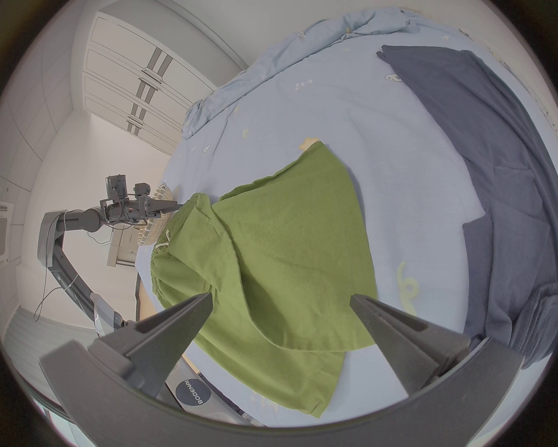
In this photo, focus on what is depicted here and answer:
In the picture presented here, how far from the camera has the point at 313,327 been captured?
13.8 centimetres

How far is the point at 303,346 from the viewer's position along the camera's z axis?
133 mm

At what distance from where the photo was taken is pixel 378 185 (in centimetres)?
14.8

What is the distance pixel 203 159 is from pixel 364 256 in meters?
0.551

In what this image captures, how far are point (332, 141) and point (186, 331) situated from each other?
0.260 m

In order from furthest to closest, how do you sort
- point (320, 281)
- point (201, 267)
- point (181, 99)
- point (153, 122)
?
1. point (153, 122)
2. point (181, 99)
3. point (201, 267)
4. point (320, 281)

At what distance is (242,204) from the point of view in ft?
0.738

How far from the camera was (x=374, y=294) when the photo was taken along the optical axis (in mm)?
120

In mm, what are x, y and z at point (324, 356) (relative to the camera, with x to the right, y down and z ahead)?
(47, 135, 120)

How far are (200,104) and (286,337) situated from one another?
1.341m

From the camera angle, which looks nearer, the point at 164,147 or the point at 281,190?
the point at 281,190

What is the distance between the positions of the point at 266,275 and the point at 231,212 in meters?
0.114

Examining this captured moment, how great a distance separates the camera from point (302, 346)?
0.437ft

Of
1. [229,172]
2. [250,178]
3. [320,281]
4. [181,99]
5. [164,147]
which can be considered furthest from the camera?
[164,147]

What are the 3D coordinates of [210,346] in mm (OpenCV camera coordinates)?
(-109, 195, 188)

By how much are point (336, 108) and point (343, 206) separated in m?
0.193

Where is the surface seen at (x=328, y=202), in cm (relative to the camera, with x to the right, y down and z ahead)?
(5.6, -2.3, 16.4)

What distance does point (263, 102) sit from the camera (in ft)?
1.232

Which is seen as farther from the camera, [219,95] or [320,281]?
[219,95]

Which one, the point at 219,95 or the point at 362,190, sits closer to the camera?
the point at 362,190

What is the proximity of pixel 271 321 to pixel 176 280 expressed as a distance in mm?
239

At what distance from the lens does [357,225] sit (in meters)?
0.144

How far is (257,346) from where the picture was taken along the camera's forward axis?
0.161 m
